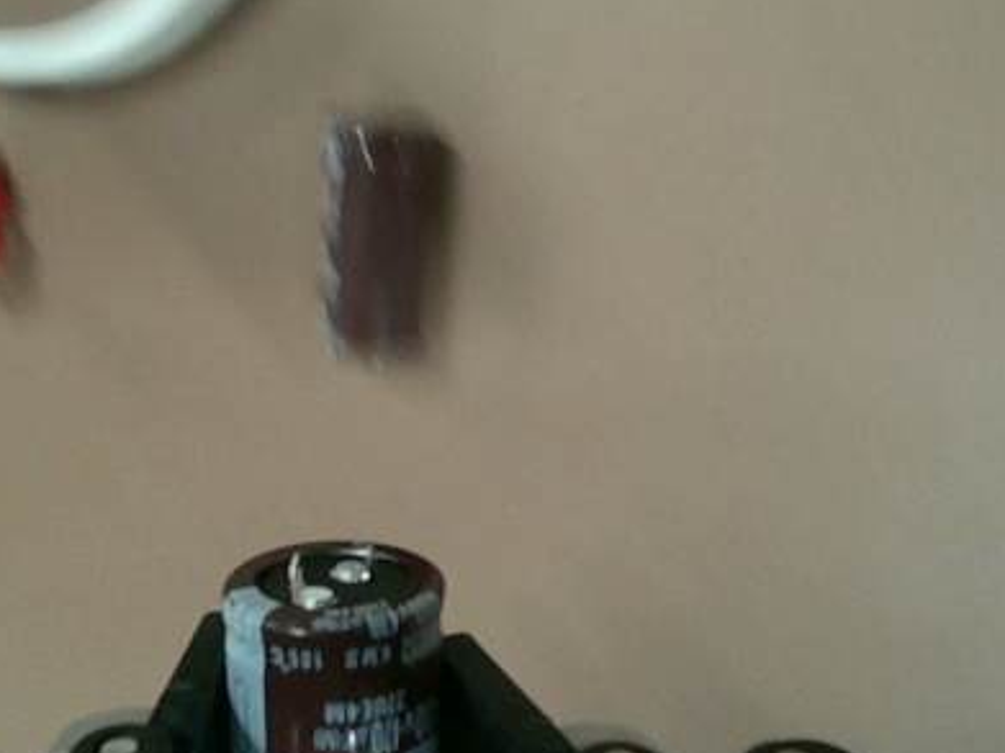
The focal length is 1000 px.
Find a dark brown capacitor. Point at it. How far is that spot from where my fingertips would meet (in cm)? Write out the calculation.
Where the fingertips would meet: pixel (344, 706), depth ≈ 16.4 cm
Dark brown capacitor: pixel (384, 165), depth ≈ 26.0 cm
Ahead = object depth − fingertip depth = 26.0 − 16.4 = 9.6 cm
Right of the fingertips ≈ 0.5 cm
Down from the fingertips ≈ -10.5 cm
Total distance = √(ahead² + right² + down²) = √(9.6² + 0.5² + (-10.5)²) = 14.2 cm
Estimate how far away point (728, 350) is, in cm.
26.3
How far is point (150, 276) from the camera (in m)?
0.310
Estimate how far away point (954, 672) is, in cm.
26.1
